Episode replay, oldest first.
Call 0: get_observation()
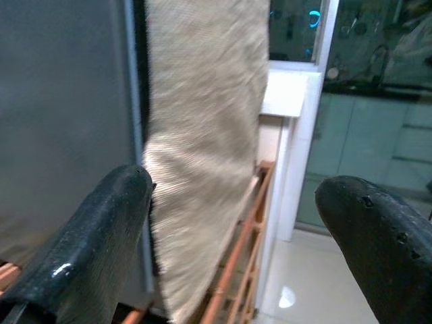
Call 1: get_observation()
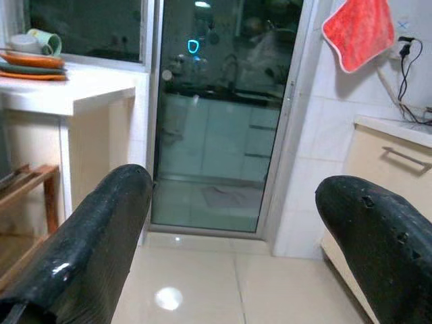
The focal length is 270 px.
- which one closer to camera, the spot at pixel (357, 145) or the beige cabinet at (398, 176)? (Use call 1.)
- the beige cabinet at (398, 176)
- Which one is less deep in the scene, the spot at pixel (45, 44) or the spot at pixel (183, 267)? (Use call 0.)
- the spot at pixel (45, 44)
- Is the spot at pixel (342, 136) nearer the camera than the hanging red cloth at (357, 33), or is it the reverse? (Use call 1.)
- the hanging red cloth at (357, 33)
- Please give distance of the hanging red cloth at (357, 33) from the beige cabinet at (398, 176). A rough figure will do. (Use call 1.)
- 49 cm
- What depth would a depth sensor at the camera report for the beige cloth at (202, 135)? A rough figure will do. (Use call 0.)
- 23 cm
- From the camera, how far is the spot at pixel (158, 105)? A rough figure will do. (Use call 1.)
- 117 cm
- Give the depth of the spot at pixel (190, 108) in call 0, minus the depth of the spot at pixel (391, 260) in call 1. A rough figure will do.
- 14 cm
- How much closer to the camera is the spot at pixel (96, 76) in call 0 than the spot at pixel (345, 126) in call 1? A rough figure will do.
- 85 cm
